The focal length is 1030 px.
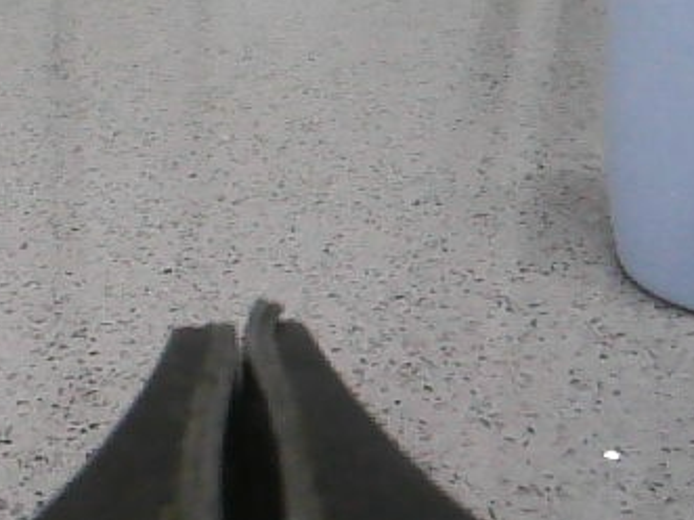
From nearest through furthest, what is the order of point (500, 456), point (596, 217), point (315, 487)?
point (315, 487) → point (500, 456) → point (596, 217)

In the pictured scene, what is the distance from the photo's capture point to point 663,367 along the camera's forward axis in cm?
27.0

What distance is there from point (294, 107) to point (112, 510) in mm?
347

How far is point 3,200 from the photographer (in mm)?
340

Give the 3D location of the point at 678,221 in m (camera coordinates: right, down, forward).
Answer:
(0.085, -0.011, 0.278)

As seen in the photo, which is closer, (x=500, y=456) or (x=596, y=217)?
(x=500, y=456)

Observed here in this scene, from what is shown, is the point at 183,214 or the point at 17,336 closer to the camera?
the point at 17,336

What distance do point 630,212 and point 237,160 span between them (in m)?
0.142

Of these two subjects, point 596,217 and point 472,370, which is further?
point 596,217

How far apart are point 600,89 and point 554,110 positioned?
0.111 ft

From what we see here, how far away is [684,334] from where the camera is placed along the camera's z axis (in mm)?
284

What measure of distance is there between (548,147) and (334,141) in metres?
0.078

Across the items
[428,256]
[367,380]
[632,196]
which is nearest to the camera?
[367,380]

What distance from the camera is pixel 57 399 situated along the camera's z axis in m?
0.249

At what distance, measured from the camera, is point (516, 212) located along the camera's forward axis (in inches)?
13.34

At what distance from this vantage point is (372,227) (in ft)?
1.077

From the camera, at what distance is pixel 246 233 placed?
32.2 centimetres

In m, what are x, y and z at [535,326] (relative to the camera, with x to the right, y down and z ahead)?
(0.050, 0.017, 0.284)

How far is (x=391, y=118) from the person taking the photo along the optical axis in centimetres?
40.8

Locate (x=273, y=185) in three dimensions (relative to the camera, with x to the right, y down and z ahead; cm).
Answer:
(-2.5, -2.6, 35.4)

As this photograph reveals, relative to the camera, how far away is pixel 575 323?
0.286 metres

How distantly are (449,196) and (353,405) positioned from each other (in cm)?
25.4

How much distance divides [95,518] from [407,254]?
242 mm
